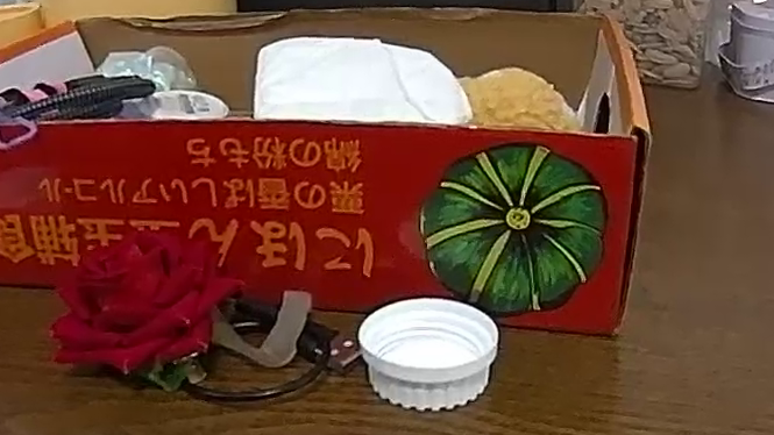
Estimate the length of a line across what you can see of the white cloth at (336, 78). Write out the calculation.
True size ≈ 7.9 cm
Opposite edges: (256, 76), (458, 83)
Size in pixels = √((458 - 256)² + (83 - 76)²) = 202 px
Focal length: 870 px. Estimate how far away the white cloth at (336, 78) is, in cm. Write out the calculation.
Distance from the camera = focal length · true size / size in pixels = 870 · 7.9 / 202 = 34.0 cm
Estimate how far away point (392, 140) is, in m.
0.262
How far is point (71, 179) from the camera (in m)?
0.302
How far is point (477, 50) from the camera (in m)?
0.453
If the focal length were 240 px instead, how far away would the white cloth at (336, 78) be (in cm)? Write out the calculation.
Distance from the camera = focal length · true size / size in pixels = 240 · 7.9 / 202 = 9.4 cm
